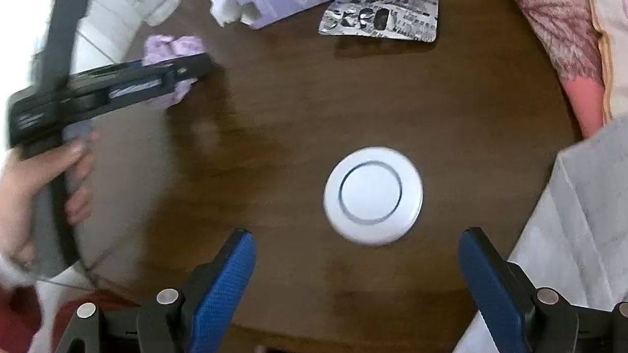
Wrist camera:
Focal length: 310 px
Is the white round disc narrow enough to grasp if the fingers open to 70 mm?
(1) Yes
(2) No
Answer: (1)
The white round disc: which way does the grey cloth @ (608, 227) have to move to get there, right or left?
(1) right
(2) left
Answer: (2)
